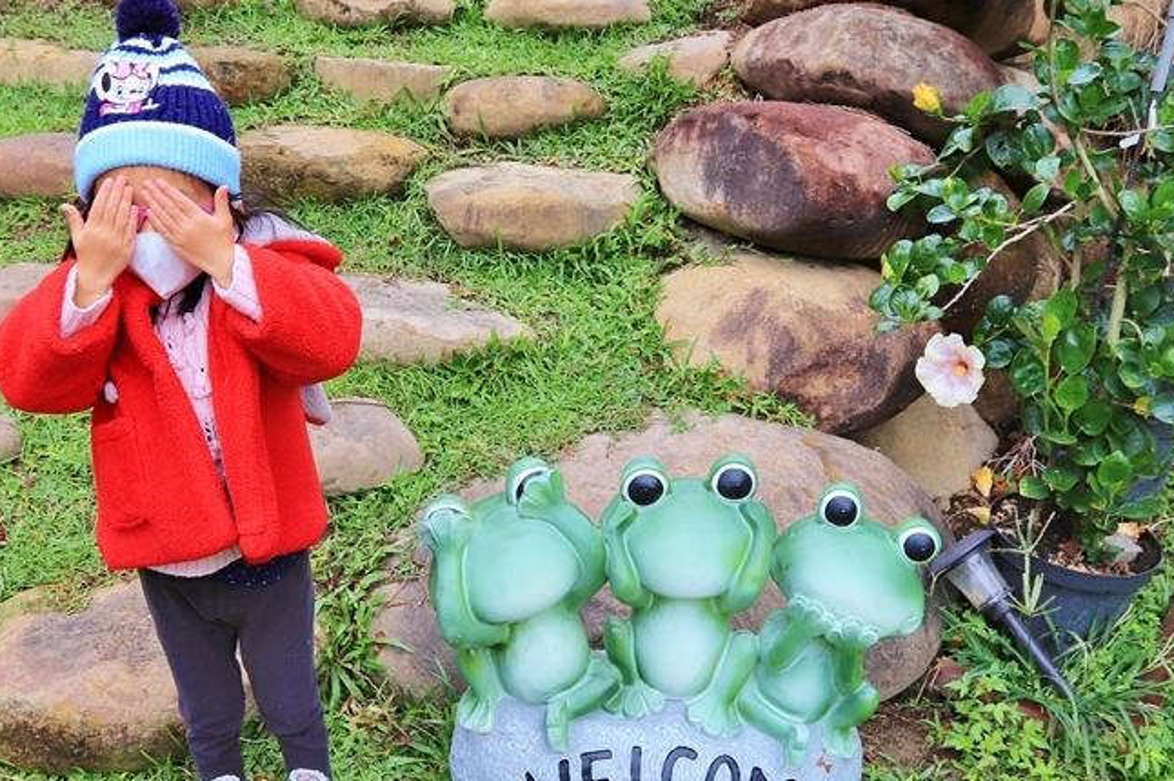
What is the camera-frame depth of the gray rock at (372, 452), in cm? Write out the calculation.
Edges: (316, 463), (415, 437)
True size across the line of sight ≈ 25.6 cm
Size in the image = sqrt((415 - 316)^2 + (463 - 437)^2) = 102 px
Focal length ≈ 1170 px
Distance from the camera = focal length * true size / size in the image = 1170 * 25.6 / 102 = 293.6 cm
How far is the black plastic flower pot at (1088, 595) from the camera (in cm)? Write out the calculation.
Edges: (992, 558), (1162, 558)
True size across the line of sight ≈ 39.0 cm
Size in the image = 1162 - 992 = 170 px
Distance from the camera = focal length * true size / size in the image = 1170 * 39.0 / 170 = 268.4 cm
